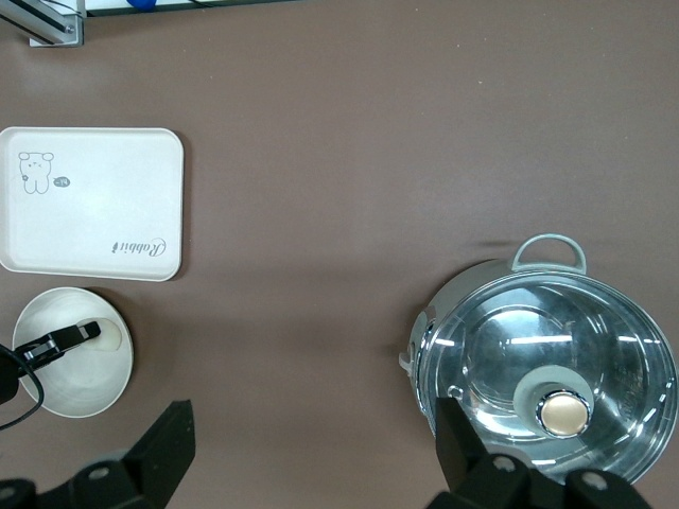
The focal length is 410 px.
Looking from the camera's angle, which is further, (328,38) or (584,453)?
(328,38)

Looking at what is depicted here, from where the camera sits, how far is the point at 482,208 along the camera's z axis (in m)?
0.53

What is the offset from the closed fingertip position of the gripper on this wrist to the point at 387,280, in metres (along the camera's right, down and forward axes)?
(0.072, -0.027, 0.392)

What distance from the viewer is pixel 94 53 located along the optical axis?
1.973ft

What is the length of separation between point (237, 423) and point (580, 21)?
2.316ft

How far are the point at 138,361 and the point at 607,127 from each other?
0.72 meters

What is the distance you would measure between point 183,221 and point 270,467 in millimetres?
380

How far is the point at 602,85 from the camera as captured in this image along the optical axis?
0.50m

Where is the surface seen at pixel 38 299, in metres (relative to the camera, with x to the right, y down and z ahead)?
(-0.459, 0.066, 0.615)

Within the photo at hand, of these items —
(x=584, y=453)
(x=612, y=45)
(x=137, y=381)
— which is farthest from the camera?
(x=137, y=381)

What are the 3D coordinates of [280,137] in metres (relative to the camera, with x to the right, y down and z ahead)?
(-0.085, -0.164, 0.566)

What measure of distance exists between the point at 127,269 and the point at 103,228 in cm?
7.3

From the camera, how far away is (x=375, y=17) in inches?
21.21

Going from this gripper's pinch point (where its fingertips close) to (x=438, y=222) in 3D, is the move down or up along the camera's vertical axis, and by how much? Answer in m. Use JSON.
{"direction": "up", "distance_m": 0.105}

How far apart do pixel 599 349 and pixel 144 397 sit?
618mm

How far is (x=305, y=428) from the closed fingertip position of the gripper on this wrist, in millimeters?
463

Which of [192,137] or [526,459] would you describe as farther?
[192,137]

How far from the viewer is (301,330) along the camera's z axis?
0.58 m

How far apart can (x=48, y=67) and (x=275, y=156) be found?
0.38 meters

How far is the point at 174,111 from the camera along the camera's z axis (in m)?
0.59

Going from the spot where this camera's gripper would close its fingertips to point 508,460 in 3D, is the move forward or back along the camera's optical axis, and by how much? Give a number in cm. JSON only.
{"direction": "back", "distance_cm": 6.1}

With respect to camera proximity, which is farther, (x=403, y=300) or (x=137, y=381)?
(x=137, y=381)

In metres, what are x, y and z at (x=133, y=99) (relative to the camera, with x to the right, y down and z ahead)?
(-0.306, -0.230, 0.596)

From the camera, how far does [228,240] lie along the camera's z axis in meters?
0.59

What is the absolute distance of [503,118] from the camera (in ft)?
1.71

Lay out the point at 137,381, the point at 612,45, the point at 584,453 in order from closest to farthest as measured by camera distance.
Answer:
1. the point at 584,453
2. the point at 612,45
3. the point at 137,381

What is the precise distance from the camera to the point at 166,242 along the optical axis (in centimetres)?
59.6
